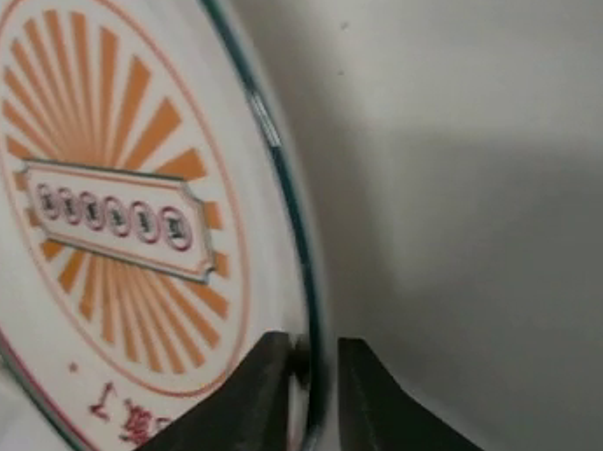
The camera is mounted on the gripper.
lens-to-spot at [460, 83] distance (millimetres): 114
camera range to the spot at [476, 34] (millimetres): 109
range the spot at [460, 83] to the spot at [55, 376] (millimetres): 199
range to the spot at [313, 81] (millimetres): 136
